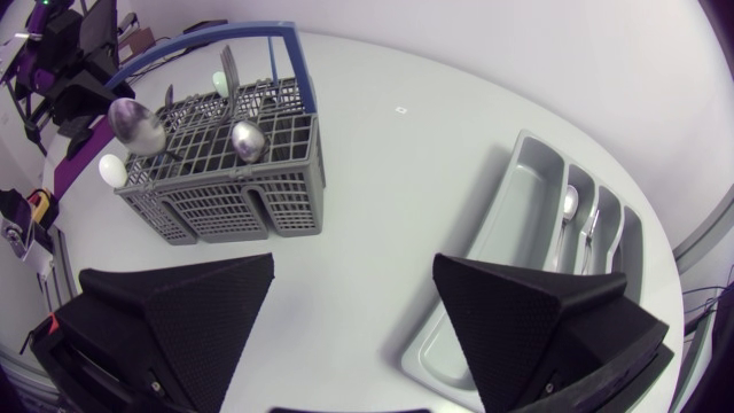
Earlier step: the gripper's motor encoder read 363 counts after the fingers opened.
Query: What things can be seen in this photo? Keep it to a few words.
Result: Cutlery basket, spoons, a fork, cutlery tray, black gripper fingers, white table
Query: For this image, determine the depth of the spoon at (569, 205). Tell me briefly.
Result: Somewhere near 28.8 centimeters.
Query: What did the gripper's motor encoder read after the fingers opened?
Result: The motor encoder read 363 counts.
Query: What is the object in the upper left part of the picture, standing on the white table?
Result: It is a grey plastic cutlery basket with a blue handle, holding some utensils.
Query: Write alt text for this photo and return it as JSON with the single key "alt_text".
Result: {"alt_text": "Wide-angle view past two black gripper fingers of a white table with a grey cutlery basket on the left and a grey divided tray on the right."}
